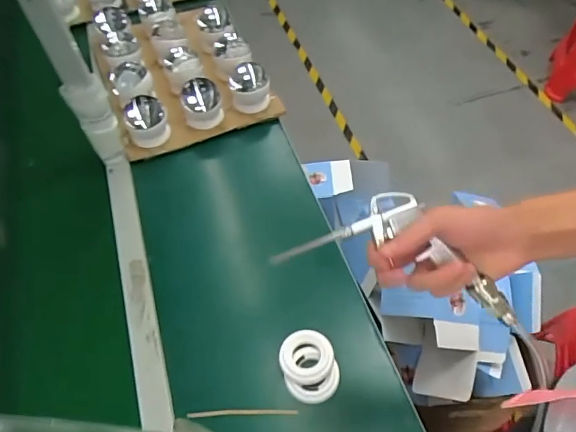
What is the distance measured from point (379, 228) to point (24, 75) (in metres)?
0.700

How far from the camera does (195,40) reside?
41.01 inches

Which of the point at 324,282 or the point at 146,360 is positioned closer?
the point at 146,360

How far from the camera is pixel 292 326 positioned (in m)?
1.048

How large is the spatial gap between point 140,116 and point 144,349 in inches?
15.88

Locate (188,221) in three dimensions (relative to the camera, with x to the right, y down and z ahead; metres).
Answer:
(-0.210, 0.012, 0.981)

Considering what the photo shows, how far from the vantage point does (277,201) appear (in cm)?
102.6

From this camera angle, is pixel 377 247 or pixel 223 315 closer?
pixel 377 247

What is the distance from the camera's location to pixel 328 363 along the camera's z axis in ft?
2.061

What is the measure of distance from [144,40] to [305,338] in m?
0.906

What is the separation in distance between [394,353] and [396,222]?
0.485 m

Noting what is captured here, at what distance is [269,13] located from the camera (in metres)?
2.669

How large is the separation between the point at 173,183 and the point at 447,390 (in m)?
0.627

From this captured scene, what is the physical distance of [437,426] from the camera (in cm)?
94.0

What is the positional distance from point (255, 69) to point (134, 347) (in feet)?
1.772

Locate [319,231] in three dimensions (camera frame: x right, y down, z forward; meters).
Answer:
(0.074, 0.036, 1.075)

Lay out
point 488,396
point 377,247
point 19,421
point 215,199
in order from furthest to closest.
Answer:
1. point 215,199
2. point 488,396
3. point 377,247
4. point 19,421

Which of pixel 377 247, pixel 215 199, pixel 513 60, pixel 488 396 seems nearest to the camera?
pixel 377 247

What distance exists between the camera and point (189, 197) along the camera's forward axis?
0.969 m

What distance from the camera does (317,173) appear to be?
93.3cm

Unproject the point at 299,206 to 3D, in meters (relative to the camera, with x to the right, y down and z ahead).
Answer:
(0.027, -0.021, 1.040)

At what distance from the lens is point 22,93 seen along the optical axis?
0.810 m

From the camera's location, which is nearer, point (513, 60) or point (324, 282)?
point (324, 282)
